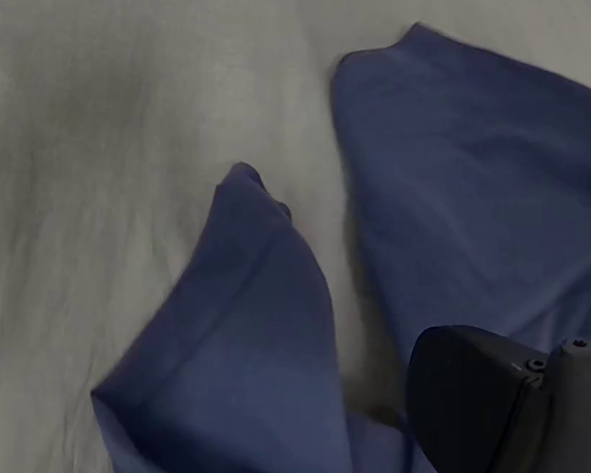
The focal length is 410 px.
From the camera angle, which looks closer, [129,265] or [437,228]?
[129,265]

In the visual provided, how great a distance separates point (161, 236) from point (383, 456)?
0.141 meters

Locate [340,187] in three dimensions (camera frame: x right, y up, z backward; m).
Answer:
(0.023, 0.024, -0.204)

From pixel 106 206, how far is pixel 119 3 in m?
0.111

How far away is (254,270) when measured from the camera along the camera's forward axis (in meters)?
0.166

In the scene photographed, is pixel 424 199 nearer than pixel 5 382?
No

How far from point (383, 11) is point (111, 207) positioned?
222 mm

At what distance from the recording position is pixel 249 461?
0.154 metres

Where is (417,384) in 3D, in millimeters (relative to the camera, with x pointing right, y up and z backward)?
(30, -36, -95)

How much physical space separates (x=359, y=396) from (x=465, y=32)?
27.3cm

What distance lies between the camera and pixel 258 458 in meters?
0.155

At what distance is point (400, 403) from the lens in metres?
0.199

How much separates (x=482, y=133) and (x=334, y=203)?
0.118 m

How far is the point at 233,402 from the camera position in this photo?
0.156 metres

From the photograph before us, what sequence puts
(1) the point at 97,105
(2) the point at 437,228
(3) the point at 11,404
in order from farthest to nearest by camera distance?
(2) the point at 437,228
(1) the point at 97,105
(3) the point at 11,404

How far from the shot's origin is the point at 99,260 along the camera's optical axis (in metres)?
0.150

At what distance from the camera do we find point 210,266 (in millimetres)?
165

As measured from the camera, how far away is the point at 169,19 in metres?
0.182

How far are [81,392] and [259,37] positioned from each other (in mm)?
194

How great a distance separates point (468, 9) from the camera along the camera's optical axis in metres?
0.304

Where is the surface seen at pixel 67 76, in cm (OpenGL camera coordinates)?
(-10.3, 7.0, -15.4)

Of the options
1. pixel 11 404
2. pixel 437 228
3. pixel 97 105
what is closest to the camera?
pixel 11 404

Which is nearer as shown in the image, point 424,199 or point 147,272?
point 147,272
